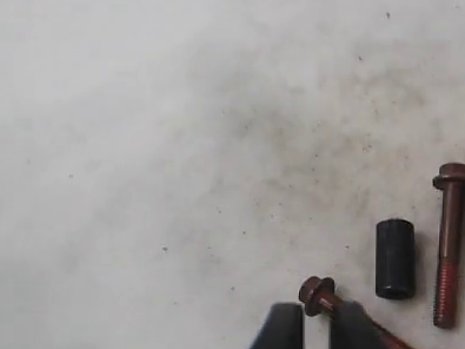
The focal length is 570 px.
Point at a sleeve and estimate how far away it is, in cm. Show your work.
Position in the image: (394, 258)
Edge pixels: (396, 218), (396, 300)
Size in pixels = 300 − 218 = 82 px
Physical size ≈ 3.7 cm
Depth = focal length × physical size ÷ size in pixels = 570 × 3.7 ÷ 82 = 25.7 cm
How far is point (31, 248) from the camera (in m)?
0.399
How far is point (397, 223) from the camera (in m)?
0.267
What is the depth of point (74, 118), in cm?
45.0
